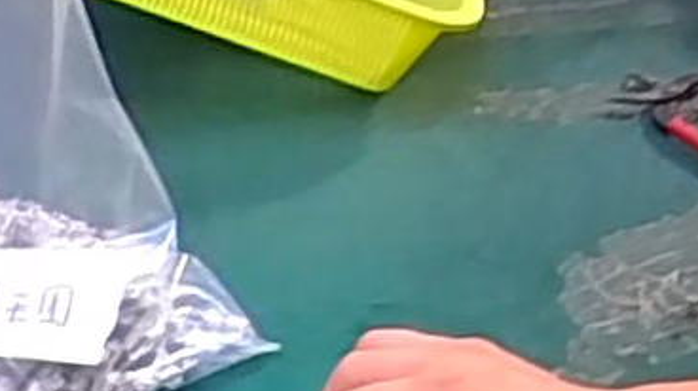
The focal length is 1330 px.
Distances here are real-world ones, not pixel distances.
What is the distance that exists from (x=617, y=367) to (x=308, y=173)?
20.4cm

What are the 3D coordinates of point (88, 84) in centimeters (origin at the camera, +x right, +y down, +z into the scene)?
(-10.5, -4.5, 53.9)

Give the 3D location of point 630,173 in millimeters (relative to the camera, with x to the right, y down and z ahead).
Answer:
(143, -11, 675)

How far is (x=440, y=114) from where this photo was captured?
730 millimetres

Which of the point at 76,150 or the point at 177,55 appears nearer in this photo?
the point at 76,150

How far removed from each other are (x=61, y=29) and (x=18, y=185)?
14.0 centimetres

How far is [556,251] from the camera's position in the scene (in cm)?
62.4

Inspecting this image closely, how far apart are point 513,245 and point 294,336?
0.386ft

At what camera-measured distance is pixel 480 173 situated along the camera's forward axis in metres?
0.68

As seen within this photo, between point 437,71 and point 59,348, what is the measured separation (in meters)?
0.29

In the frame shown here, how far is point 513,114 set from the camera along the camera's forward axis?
2.384 ft

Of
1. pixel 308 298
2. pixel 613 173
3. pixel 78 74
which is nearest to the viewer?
pixel 78 74

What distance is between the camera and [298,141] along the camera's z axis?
711 mm

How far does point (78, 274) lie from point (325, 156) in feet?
0.58

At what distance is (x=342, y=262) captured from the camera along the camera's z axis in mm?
622

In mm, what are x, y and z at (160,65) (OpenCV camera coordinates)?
(-104, -71, 730)

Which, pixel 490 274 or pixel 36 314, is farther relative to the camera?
pixel 490 274

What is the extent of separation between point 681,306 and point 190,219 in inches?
9.23

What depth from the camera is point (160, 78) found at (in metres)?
0.73

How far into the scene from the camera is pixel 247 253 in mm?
628

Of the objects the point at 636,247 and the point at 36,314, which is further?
the point at 636,247

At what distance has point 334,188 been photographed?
67.6cm

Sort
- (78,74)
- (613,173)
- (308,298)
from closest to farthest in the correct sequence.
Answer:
(78,74)
(308,298)
(613,173)
